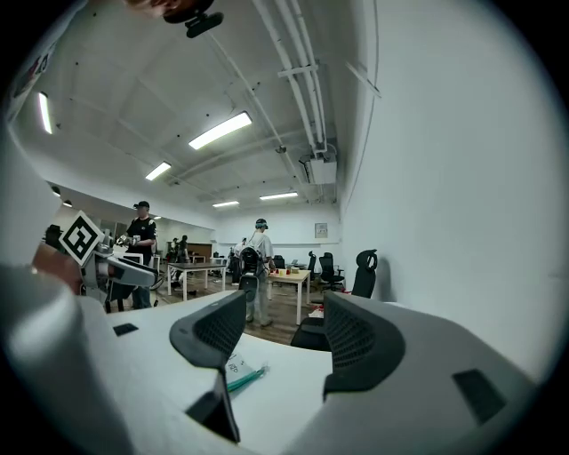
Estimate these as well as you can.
I need to know: is the surface at (x=317, y=318) over 2 m from the camera? Yes or no? No
I need to know: is the surface at (x=254, y=199) over 10 m from the camera? Yes or no? No
I need to know: is the surface at (x=262, y=142) over 4 m from the camera? Yes or no? No
I need to know: is the surface at (x=218, y=159) over 5 m from the camera? Yes or no? No
